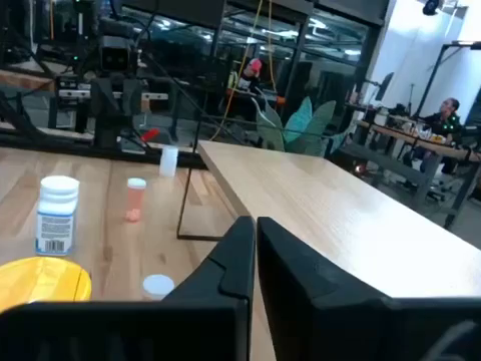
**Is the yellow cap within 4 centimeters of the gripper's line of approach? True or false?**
false

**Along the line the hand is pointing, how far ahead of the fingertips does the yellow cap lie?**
2.5 centimeters

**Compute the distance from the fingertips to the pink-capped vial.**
39.7 centimeters

